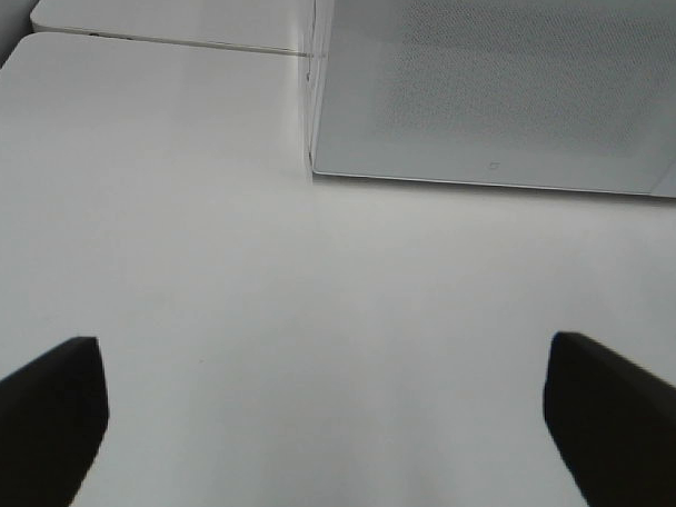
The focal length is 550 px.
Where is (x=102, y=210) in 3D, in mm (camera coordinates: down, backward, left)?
(-37, -472, 203)

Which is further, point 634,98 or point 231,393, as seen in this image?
point 634,98

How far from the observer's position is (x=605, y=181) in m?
0.533

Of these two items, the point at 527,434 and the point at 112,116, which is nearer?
the point at 527,434

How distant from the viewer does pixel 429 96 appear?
1.488ft

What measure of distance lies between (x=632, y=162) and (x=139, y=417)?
18.53 inches

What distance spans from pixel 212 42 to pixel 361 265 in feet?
1.270

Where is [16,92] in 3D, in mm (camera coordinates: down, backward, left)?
(-168, -568, 336)

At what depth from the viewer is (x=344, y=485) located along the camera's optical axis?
34.4 centimetres

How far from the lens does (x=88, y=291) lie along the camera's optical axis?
1.364 feet

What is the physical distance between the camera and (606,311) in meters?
0.456

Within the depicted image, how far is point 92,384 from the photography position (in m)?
0.114

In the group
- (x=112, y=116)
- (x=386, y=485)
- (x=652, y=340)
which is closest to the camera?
(x=386, y=485)

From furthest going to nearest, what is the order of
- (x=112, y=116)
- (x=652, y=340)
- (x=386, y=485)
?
1. (x=112, y=116)
2. (x=652, y=340)
3. (x=386, y=485)

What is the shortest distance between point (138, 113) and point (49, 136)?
0.286 feet

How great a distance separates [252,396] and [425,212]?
236 mm

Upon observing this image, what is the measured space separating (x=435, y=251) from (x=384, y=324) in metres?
0.092

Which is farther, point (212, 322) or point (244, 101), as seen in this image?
point (244, 101)

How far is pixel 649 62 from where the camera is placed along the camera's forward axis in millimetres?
439

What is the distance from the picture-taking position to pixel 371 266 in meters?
0.461

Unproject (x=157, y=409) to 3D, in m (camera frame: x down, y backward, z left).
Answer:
(0.101, -0.362, 0.118)

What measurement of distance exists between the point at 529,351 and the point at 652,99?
0.784ft

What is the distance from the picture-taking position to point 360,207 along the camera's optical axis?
0.507 m
